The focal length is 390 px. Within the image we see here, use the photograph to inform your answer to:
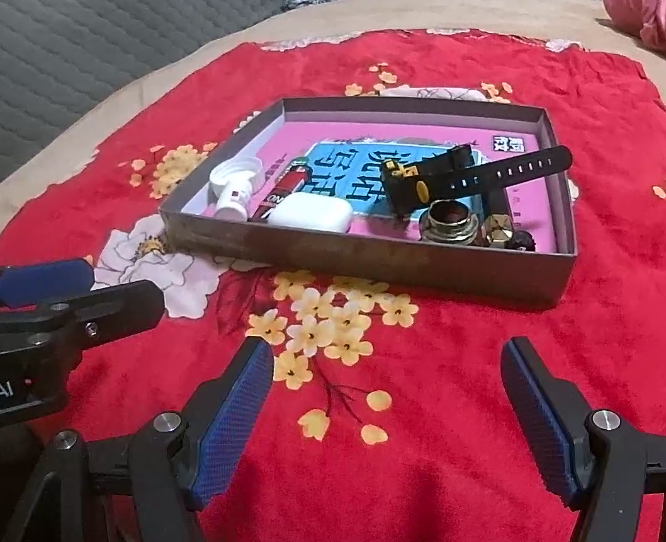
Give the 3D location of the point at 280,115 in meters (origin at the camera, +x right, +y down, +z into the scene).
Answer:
(-0.067, -0.182, 0.436)

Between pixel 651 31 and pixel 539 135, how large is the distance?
681 mm

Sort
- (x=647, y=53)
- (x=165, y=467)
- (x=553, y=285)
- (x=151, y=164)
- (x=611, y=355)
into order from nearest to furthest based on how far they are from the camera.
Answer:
(x=165, y=467)
(x=611, y=355)
(x=553, y=285)
(x=151, y=164)
(x=647, y=53)

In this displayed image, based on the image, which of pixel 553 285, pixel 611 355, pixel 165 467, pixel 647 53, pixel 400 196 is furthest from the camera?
pixel 647 53

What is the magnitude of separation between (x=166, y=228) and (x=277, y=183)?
0.11 m

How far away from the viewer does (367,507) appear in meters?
0.15

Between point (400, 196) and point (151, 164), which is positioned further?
point (151, 164)

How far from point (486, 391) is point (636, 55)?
848 millimetres

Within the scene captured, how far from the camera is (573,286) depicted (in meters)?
0.21

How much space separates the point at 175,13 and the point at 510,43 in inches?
33.93

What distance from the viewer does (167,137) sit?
457mm

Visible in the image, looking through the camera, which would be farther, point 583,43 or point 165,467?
point 583,43

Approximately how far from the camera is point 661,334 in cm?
17.2

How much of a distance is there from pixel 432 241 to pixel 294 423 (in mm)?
130

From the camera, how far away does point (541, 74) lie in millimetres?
465

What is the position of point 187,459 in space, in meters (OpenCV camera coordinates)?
(-0.032, 0.040, 0.071)

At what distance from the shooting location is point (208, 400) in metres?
0.09

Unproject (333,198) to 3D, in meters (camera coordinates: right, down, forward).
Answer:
(0.000, -0.052, 0.278)

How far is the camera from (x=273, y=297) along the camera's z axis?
0.860 ft

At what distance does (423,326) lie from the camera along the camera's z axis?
0.727ft

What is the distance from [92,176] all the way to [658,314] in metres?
0.58

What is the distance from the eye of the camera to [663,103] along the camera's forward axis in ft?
1.30

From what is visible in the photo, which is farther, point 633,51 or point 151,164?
point 633,51
